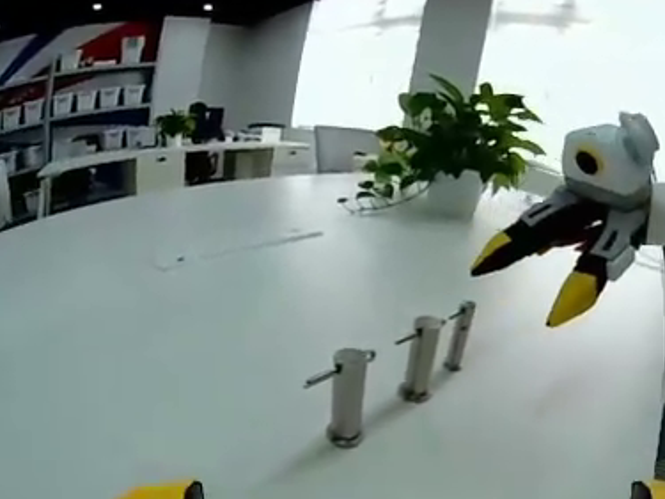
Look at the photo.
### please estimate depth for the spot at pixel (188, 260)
Close to 51.6 cm.

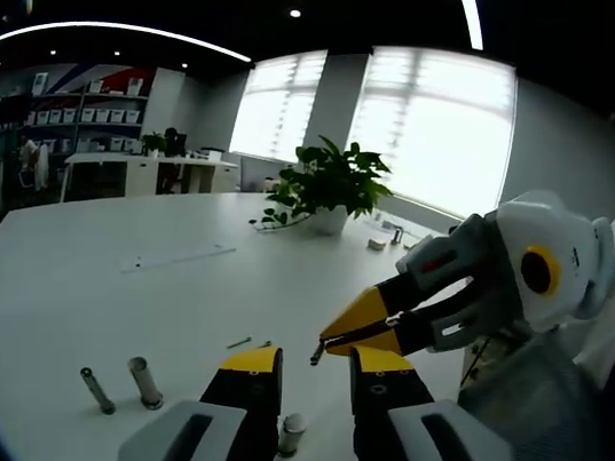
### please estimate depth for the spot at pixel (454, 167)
Close to 201.2 cm.

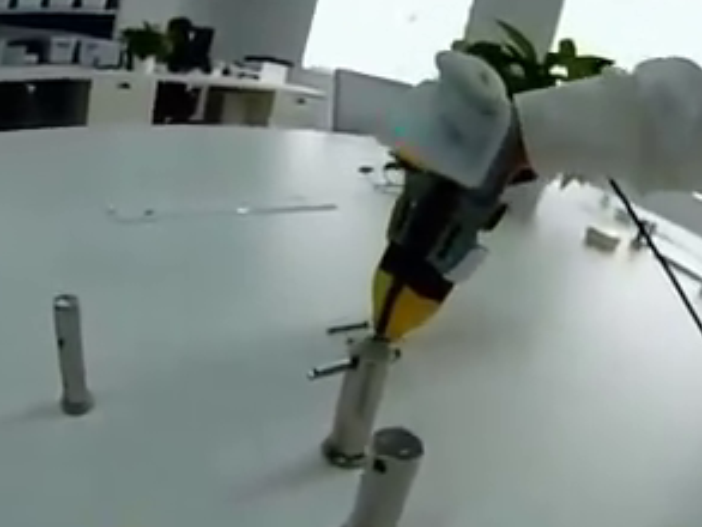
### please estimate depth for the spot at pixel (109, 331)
Close to 30.8 cm.

